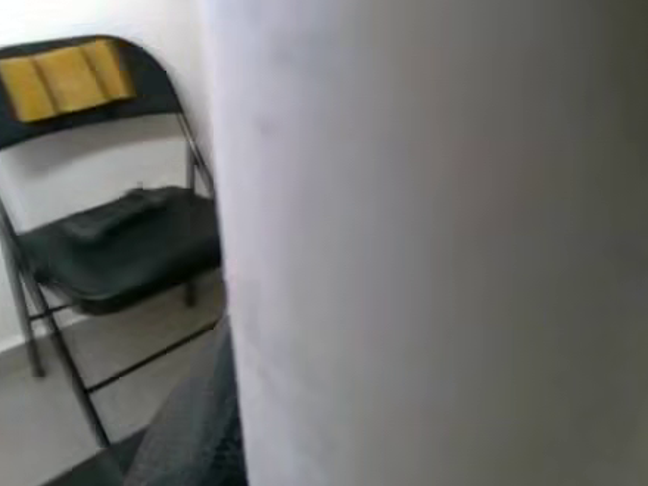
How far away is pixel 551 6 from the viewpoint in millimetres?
43

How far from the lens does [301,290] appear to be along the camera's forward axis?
0.060 meters

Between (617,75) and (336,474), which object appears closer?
(617,75)

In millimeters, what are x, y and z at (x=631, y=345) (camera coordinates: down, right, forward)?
(10, 29, 53)

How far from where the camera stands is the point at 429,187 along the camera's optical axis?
5.0cm

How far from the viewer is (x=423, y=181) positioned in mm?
50

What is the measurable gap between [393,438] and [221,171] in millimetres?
33

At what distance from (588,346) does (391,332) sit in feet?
0.060

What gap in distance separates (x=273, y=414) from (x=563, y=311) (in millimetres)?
35

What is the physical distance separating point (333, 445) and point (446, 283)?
0.082ft

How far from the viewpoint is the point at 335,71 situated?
0.049 meters

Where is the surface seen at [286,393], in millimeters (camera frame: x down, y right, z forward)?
(17, -4, 67)

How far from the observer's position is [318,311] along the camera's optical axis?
0.196 feet

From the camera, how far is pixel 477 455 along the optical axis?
0.060m

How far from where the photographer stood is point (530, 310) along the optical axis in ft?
0.172

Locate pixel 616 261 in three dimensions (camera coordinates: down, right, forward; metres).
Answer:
(0.002, 0.026, 0.050)

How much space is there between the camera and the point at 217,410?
7.2 cm

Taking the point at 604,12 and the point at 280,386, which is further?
the point at 280,386

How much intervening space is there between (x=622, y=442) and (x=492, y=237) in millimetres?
27

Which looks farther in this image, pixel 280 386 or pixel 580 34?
pixel 280 386
